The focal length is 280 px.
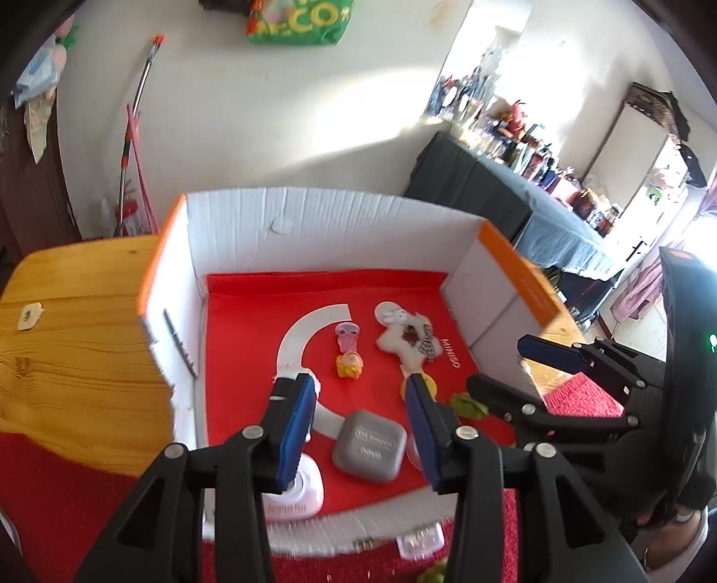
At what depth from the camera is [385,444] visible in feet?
0.56

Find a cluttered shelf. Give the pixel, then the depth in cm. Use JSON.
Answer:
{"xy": [538, 148], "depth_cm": 100.1}

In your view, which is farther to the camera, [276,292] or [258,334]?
[276,292]

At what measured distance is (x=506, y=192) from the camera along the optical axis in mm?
749

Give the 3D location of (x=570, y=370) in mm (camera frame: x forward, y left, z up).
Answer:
(147, -152, -53)

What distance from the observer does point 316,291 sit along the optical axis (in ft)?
0.90

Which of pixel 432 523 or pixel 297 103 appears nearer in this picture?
pixel 432 523

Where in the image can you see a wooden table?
(76, 341)

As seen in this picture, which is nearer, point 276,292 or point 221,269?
point 221,269

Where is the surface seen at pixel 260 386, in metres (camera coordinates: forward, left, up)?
(0.196, 0.077, -0.074)

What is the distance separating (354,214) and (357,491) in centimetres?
22.1

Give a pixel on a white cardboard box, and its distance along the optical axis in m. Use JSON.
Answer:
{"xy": [314, 224], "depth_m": 0.229}

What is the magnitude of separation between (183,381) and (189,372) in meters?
0.02

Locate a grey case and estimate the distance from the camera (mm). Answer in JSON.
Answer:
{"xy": [370, 447], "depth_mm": 167}

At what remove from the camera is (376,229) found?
250 millimetres

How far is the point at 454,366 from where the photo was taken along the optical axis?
258 mm

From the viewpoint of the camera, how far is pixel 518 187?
2.633 ft

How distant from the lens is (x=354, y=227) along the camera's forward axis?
0.24 meters

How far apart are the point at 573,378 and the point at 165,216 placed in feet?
5.24

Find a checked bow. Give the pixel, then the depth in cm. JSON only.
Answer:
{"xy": [406, 337], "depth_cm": 25.7}

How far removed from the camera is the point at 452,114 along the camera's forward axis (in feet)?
3.42
